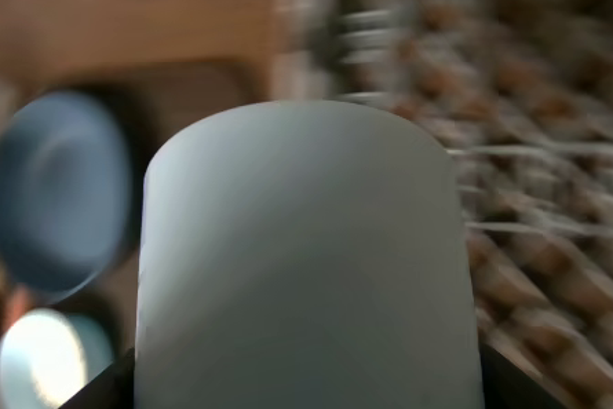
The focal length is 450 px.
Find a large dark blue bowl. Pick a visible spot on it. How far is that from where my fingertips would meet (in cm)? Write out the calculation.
Where the fingertips would meet: at (317, 384), depth ≈ 9.5 cm
Large dark blue bowl: at (61, 194), depth ≈ 48.9 cm
Ahead = object depth - fingertip depth = 48.9 - 9.5 = 39.4 cm
Right of the fingertips ≈ -28.3 cm
Down from the fingertips ≈ -6.2 cm
Distance = √(ahead² + right² + down²) = √(39.4² + (-28.3)² + (-6.2)²) = 48.9 cm
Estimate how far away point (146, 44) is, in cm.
45.9
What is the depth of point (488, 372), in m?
0.090
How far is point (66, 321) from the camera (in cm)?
44.1
